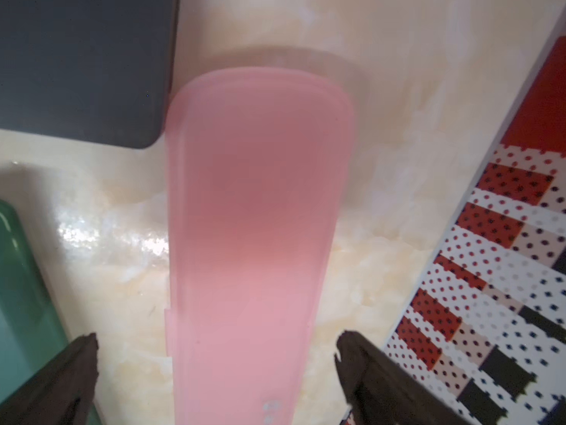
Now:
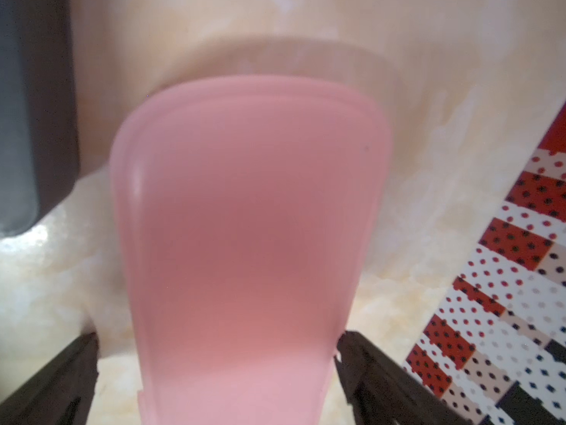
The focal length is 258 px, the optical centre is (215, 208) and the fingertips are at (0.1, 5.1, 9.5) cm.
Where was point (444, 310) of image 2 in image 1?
[435, 289]
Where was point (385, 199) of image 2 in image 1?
[377, 167]
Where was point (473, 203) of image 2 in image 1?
[448, 177]
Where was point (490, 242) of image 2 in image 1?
[475, 227]
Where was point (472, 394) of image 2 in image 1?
[459, 361]
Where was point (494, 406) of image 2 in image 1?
[477, 369]
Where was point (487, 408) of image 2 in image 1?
[471, 372]
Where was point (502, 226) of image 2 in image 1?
[484, 212]
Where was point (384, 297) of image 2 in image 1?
[378, 253]
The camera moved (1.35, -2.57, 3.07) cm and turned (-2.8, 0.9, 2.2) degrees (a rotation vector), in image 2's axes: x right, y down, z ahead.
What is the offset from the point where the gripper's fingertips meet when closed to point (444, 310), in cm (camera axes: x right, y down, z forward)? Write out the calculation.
Same point in image 1: (435, 289)
Lens distortion: small
Corrected for the turn = (435, 289) rotated by (2.8, -0.9, -2.2) degrees = (428, 266)
Shift in y = 266 - 310 = -44 px
Pixels from centre = 266 - 208 = 58 px
Depth = (focal length × move down - pixels from centre × move ahead) / shift = (258 × (-2.57) - 58 × 3.07) / (-44) = (-663.06 - 178.06) / (-44) = -841.12 / (-44) = 19.1 cm
Right of the camera ≈ 17.0 cm
Down from the camera ≈ 7.0 cm
Offset = (right, down, depth) - fingertips = (17.0, 7.0, 19.1) - (0.1, 5.1, 9.5) = (16.9, 1.9, 9.6) cm
Is that point where the fingertips would close? no
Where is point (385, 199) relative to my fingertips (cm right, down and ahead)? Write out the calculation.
Same point in image 1: (377, 167)
Lens distortion: small, but non-square pixels can throw off triangulation
Depth ≈ 10.0 cm
Right of the camera = (x - centre x) × depth / focal length = (385 - 215) × 10.0 / 258 = 6.6 cm
Down from the camera = (y - centre y) × depth / focal length = (199 - 208) × 10.0 / 258 = -0.3 cm
Offset = (right, down, depth) - fingertips = (6.6, -0.3, 10.0) - (0.1, 5.1, 9.5) = (6.5, -5.4, 0.5) cm
Is that point where the fingertips would close? no
